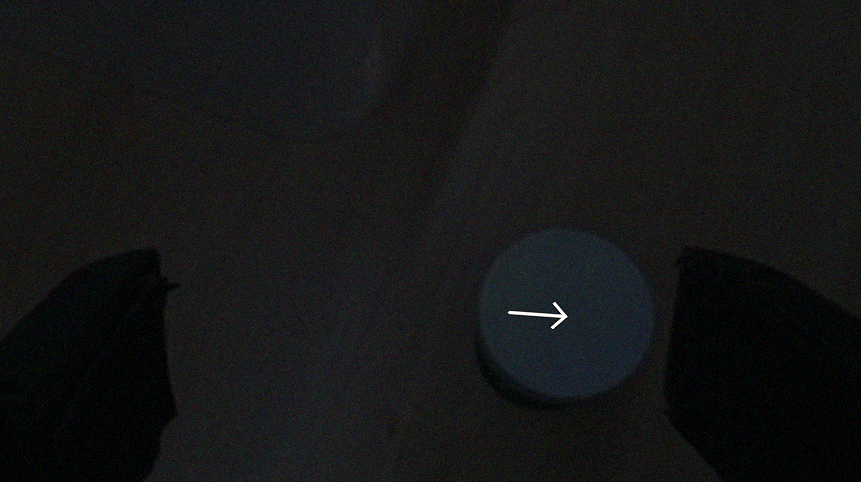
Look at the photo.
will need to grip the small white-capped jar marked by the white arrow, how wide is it Looks like 0.040 m.
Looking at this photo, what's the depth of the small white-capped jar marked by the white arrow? I'd say 0.170 m.
